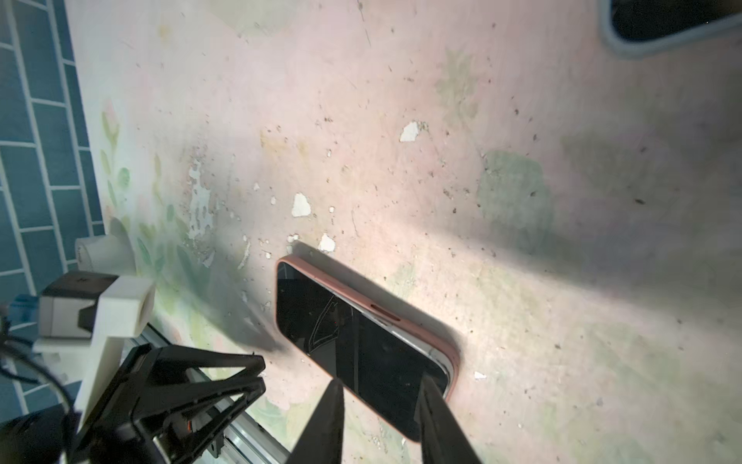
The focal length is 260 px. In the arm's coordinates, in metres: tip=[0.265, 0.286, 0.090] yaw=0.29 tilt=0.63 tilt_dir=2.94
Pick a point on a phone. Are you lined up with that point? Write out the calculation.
Phone: pixel (369, 347)
Spot straight below the gripper: (442, 311)
Gap right in the picture ≈ -0.044 m
Gap up in the picture ≈ -0.029 m
Picture right, in the arm's axes = (cos(yaw), sin(yaw)) = (cos(0.29), sin(0.29)) = (0.958, 0.286)
Picture up, in the arm's axes = (-sin(yaw), cos(yaw)) = (-0.286, 0.958)
Move = gap right * picture right + gap up * picture up = -0.044 * (0.958, 0.286) + (-0.029) * (-0.286, 0.958) = (-0.034, -0.040) m
New position = tip + move = (0.265, 0.286) + (-0.034, -0.040) = (0.231, 0.246) m
Length of the move = sqrt((-0.034)^2 + (-0.040)^2) = 0.052 m
Lined up (within 0.02 m)? 0.052 >= 0.02, so no
